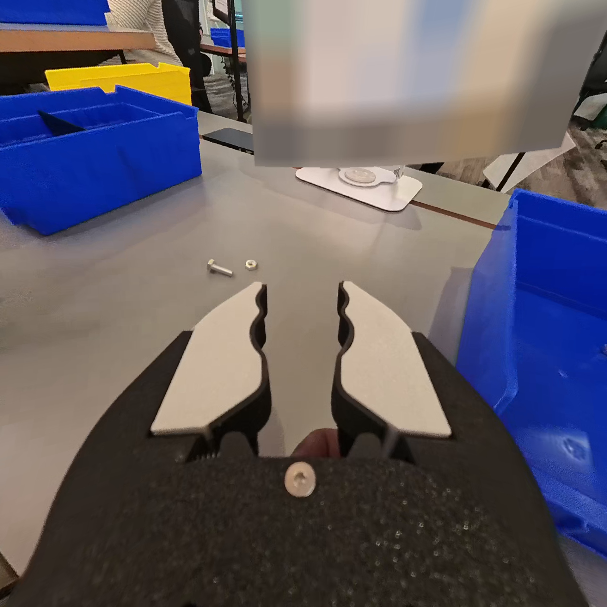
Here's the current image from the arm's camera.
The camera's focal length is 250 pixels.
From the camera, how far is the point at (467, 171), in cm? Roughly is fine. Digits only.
258

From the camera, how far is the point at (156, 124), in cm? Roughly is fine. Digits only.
37

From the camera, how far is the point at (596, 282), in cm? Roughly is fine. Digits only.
29

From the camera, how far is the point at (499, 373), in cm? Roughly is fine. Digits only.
14

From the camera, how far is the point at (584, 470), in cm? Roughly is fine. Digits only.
19

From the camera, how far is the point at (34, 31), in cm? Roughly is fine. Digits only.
52

